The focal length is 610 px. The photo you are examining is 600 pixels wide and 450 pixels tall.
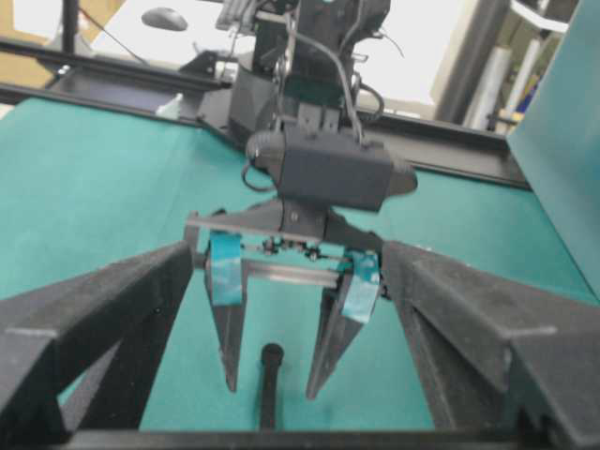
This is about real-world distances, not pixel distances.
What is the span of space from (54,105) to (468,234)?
529 mm

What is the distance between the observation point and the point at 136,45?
118.7 cm

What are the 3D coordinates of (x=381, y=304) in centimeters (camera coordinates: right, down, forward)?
(8.6, 6.6, 55.6)

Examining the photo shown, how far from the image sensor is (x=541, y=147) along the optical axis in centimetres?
85.3

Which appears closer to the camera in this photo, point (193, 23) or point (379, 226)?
point (379, 226)

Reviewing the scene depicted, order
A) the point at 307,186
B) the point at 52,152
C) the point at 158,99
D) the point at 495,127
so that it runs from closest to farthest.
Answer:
the point at 307,186 < the point at 52,152 < the point at 158,99 < the point at 495,127

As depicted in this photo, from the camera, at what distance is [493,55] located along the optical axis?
273.6 centimetres

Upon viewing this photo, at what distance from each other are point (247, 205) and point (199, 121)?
185 millimetres

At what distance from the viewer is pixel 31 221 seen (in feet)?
1.844

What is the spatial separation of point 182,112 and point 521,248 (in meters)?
0.466

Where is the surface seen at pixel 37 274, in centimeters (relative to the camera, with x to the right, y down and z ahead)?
(-20.9, 3.4, 50.6)

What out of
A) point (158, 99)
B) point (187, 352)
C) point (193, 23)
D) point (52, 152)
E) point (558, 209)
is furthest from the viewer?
point (193, 23)

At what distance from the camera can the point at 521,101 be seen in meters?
2.728

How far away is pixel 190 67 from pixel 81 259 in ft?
1.593

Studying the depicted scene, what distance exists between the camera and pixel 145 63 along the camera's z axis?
1.030m

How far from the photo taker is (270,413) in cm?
42.1

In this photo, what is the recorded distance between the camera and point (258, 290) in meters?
0.540

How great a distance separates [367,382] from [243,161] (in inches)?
13.67

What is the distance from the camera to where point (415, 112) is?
122.5 centimetres

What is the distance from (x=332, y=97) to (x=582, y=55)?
1.912 feet

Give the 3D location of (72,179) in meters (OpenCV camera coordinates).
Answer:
(-0.224, -0.056, 0.631)

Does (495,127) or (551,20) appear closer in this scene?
(551,20)

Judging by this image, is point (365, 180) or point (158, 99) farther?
point (158, 99)
